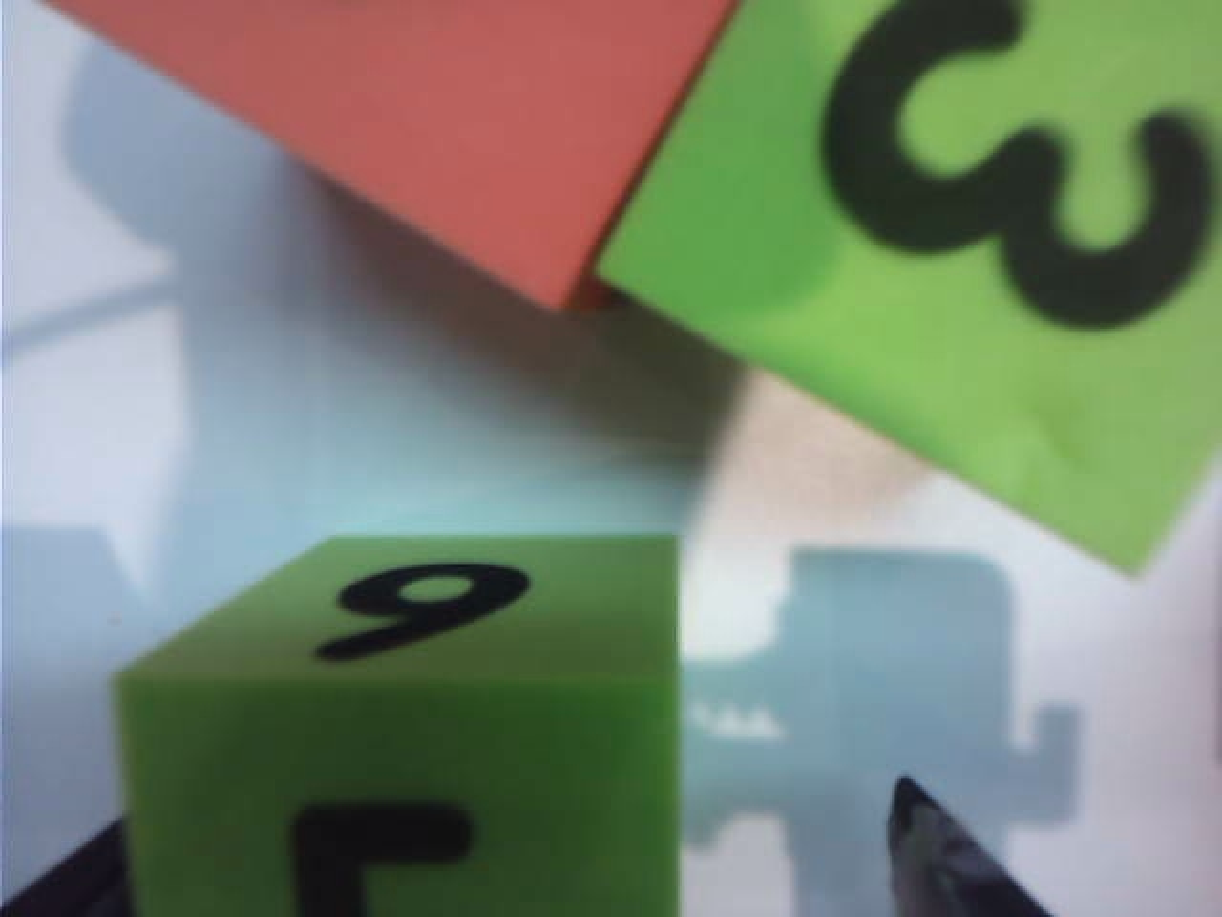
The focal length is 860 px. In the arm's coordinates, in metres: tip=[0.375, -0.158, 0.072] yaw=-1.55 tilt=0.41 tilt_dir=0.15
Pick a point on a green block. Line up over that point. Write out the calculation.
Green block: at (392, 734)
Spot straight below the gripper: (542, 808)
Error right in the image ≈ -0.012 m
Error up in the image ≈ 0.013 m
Image right, in the arm's axes = (cos(yaw), sin(yaw)) = (cos(-1.55), sin(-1.55)) = (0.021, -1.000)
Image up, in the arm's axes = (-sin(yaw), cos(yaw)) = (1.000, 0.021)
Move = error right × image right + error up × image up = -0.012 × (0.021, -1.000) + 0.013 × (1.000, 0.021) = (0.013, 0.012) m
Target = tip + move = (0.375, -0.158) + (0.013, 0.012) = (0.388, -0.146) m
Distance to move = √(0.013² + 0.012²) = 0.018 m
Lined up to begin with (within 0.02 m)? 0.018 < 0.02, so yes
